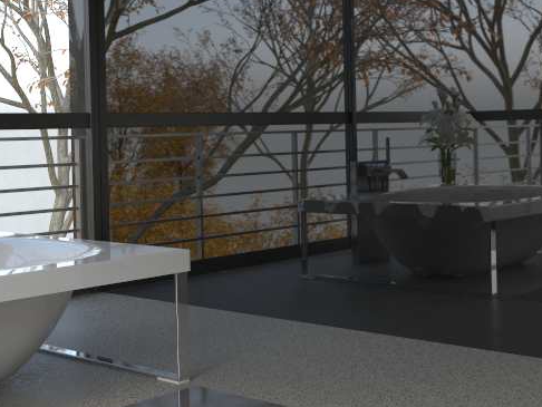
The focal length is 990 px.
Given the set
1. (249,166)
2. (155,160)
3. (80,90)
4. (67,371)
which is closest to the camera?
(67,371)

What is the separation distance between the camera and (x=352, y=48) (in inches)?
183

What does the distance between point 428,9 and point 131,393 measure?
82.6 inches

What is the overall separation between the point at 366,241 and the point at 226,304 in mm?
971

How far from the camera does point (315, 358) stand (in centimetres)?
419

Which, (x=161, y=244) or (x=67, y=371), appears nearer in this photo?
(x=67, y=371)

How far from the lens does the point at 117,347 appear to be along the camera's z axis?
4413 millimetres

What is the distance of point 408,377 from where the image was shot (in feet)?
12.7

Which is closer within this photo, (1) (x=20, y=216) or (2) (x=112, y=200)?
(2) (x=112, y=200)

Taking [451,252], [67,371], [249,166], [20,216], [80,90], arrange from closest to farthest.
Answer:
[67,371] < [451,252] < [249,166] < [20,216] < [80,90]

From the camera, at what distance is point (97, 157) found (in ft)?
19.2

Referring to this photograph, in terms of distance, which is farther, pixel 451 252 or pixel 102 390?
pixel 451 252

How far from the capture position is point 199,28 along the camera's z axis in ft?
17.3

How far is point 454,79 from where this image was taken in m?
4.34

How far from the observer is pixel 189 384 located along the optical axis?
3774mm

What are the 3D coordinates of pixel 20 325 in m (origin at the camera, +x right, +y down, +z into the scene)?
(-0.89, 0.43, 3.49)

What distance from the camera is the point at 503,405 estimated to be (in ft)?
11.5

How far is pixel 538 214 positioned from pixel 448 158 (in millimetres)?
455

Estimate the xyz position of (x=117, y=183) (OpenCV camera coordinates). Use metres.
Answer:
(-0.90, -0.12, 5.78)

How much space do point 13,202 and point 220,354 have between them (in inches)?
137

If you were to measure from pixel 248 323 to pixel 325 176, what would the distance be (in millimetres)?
822

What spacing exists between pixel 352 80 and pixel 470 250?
954 millimetres

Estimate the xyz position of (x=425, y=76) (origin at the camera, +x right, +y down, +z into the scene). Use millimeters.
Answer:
(678, -563, 4425)
